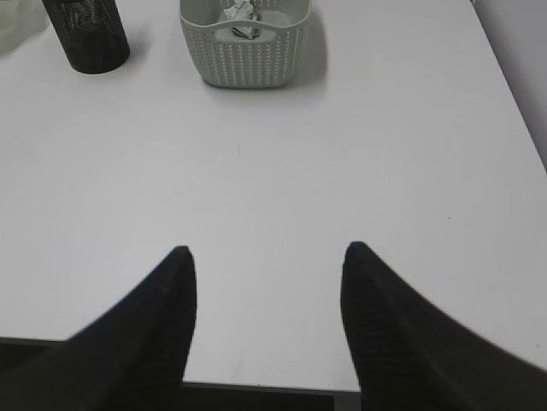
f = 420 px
From the fingertips, how far forward (along the gripper axis) is the basket at (228,60)? Roughly is fine.
Answer: 15 in ahead.
Left or right of the claw is the basket at (228,60)?
Answer: It's left for the basket at (228,60).
Given the wrist camera frame, should the end effector be moved up or down to point directly at the basket at (228,60)?
Answer: Up, in the camera frame.
